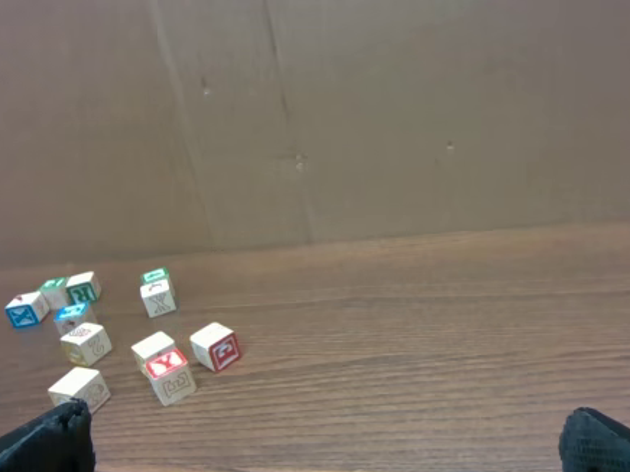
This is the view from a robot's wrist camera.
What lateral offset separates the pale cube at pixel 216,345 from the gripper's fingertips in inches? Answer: About 4.3 inches to the left, I think.
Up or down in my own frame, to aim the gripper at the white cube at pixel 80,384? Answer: The gripper should go down.
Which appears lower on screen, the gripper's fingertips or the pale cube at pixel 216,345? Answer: In the picture, the gripper's fingertips appear lower than the pale cube at pixel 216,345.
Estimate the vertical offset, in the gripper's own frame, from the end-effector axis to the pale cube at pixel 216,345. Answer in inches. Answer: The gripper should go 6.7 inches down.
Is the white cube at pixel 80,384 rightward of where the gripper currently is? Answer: no
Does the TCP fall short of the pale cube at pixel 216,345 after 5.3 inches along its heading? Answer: yes
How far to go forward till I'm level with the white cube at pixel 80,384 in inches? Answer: Approximately 9.2 inches.
